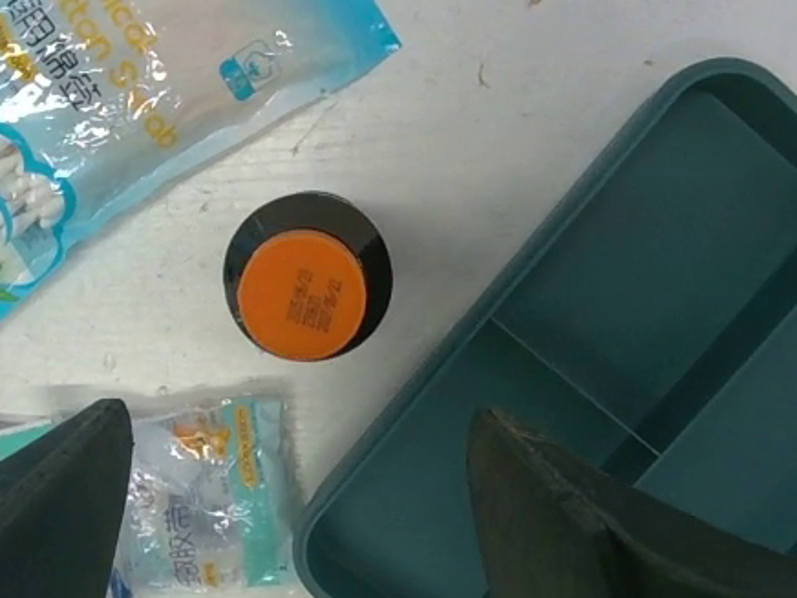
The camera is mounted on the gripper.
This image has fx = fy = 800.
From the fingertips, the distance to the orange cap comes to 1.5in.
The fingertips would draw even with the cotton swab packet after a forward move of 5.1in.
The teal divided tray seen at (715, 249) sits 7.4in from the gripper's fingertips.
For alignment with the cotton swab packet, the direction of travel is left.
